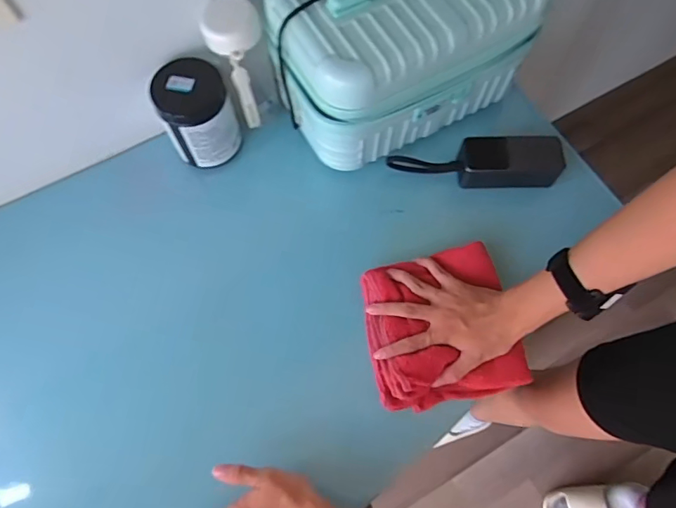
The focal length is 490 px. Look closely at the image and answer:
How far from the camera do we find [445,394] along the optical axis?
1.880ft

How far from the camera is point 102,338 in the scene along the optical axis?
1.081 metres

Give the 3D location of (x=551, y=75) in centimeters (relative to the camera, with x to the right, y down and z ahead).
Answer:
(57.0, -47.6, 132.3)

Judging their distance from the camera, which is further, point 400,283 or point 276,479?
point 400,283

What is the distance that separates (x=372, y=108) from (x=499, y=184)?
0.728ft

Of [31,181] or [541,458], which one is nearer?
[31,181]

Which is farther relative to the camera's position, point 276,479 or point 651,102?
point 651,102

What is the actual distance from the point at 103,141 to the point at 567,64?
1.157 m

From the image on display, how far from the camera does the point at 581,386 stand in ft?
2.318

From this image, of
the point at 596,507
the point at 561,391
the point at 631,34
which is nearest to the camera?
the point at 561,391

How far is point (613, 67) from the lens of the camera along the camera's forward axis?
138.8 centimetres

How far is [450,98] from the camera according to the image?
60.2cm

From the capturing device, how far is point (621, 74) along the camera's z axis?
1428mm

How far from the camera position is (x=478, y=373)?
0.561m

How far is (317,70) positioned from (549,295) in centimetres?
33.9

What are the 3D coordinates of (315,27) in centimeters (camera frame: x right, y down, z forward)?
(-2.5, -24.3, 53.3)

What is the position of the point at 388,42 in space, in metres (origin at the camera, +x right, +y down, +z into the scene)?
(0.053, -0.225, 0.526)

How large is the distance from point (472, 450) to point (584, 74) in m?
1.043

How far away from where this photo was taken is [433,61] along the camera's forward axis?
1.771ft

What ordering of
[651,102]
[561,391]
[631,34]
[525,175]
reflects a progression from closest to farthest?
[525,175], [561,391], [631,34], [651,102]

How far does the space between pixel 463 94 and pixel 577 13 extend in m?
0.672

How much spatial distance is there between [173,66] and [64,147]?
215 millimetres

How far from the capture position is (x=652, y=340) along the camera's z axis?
67.7 centimetres
